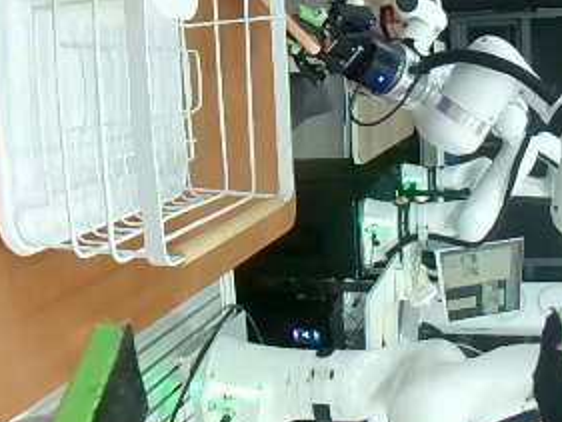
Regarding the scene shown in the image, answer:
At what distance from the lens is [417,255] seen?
2.621m

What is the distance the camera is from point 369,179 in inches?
79.71

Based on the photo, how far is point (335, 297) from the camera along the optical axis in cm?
201.5

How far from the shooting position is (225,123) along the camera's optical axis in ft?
3.085

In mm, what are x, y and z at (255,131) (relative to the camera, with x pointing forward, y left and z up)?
(1052, 38, 116)

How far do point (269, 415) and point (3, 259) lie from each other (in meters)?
0.564

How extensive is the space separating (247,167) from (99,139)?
0.450 meters

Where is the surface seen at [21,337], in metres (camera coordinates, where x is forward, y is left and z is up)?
(0.533, 0.201, -0.100)

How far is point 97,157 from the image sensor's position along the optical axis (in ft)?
2.090

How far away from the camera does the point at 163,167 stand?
760 millimetres

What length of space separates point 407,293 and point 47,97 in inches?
79.06

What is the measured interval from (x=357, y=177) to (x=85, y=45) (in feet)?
4.649

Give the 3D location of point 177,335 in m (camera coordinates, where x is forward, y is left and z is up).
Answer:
(0.995, 0.145, -0.173)

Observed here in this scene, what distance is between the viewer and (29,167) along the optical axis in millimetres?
539

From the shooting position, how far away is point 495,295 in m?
2.853

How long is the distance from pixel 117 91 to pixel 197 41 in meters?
0.208

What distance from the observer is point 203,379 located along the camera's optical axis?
0.999 meters
